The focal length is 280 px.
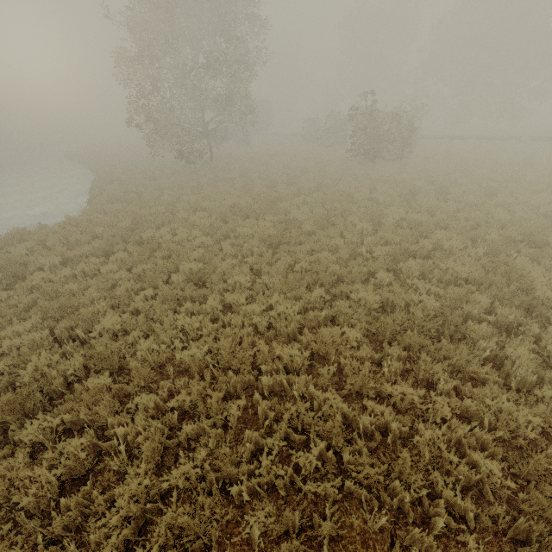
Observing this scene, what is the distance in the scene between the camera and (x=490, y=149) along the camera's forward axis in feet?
67.0

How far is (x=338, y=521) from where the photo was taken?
340 cm

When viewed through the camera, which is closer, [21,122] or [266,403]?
[266,403]

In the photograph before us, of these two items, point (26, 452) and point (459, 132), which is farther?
point (459, 132)

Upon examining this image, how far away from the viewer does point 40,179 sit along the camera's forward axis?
92.1 ft

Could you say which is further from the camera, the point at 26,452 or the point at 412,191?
the point at 412,191

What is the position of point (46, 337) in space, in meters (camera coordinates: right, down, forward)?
(-5.21, 1.40, 6.25)

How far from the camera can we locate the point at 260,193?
16.0m

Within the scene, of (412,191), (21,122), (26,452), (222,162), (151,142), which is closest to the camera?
(26,452)

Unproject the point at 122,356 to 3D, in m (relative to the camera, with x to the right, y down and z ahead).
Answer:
(-3.32, 1.75, 5.98)

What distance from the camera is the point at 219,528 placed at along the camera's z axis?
133 inches

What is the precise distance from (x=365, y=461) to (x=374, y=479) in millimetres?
236

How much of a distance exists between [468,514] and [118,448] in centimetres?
457

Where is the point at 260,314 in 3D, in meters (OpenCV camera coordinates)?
(-0.36, 0.90, 6.50)

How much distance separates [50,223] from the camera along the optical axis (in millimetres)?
14617

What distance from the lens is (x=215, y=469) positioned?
13.1 ft

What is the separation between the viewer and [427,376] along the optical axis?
15.8 ft

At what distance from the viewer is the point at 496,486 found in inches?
136

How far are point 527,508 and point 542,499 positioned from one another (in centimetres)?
20

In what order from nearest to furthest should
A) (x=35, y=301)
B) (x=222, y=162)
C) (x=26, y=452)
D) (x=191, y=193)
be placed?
(x=26, y=452), (x=35, y=301), (x=191, y=193), (x=222, y=162)
